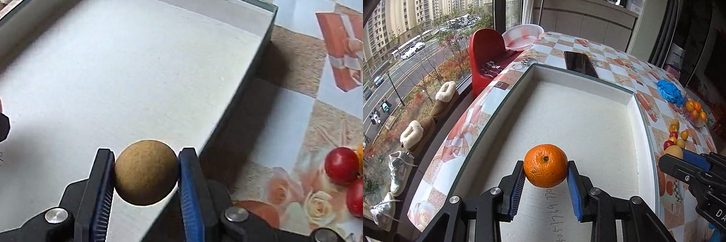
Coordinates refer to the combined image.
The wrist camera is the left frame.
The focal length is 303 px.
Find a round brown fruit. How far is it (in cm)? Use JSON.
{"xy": [146, 172], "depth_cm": 10.5}
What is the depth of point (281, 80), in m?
0.22
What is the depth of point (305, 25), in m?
0.25
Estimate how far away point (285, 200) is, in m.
0.16
